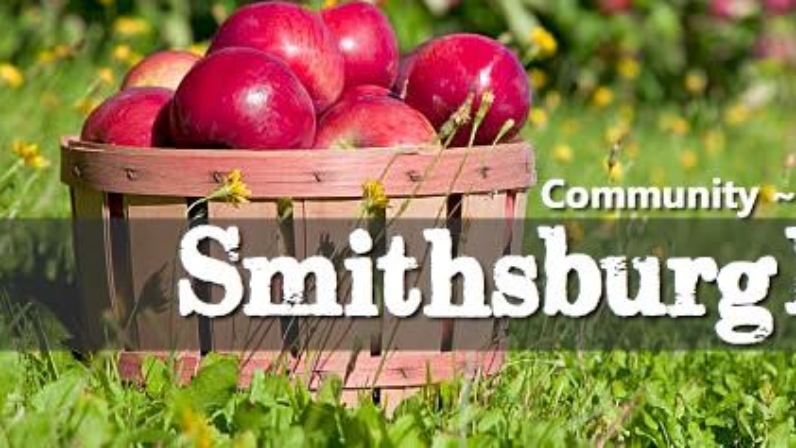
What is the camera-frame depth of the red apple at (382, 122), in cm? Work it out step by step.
Edge pixels: (315, 138), (436, 133)
True span parallel to the image plane ≈ 18.2 cm
Span in pixels = sqrt((436 - 315)^2 + (138 - 133)^2) = 121 px
Focal length ≈ 1630 px
Depth = focal length * true span / span in pixels = 1630 * 18.2 / 121 = 245.2 cm
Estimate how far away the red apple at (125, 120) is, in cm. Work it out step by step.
Edge pixels: (85, 118), (164, 118)
True span parallel to the image plane ≈ 12.0 cm
Span in pixels = 164 - 85 = 79 px
Depth = focal length * true span / span in pixels = 1630 * 12.0 / 79 = 247.6 cm
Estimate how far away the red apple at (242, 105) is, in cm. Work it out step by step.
Edge pixels: (168, 112), (316, 112)
True span parallel to the image plane ≈ 21.4 cm
Span in pixels = 316 - 168 = 148 px
Depth = focal length * true span / span in pixels = 1630 * 21.4 / 148 = 235.7 cm
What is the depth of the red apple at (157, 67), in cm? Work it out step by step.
Edge pixels: (121, 88), (202, 53)
True span parallel to the image plane ≈ 14.8 cm
Span in pixels = sqrt((202 - 121)^2 + (88 - 53)^2) = 88 px
Depth = focal length * true span / span in pixels = 1630 * 14.8 / 88 = 274.1 cm
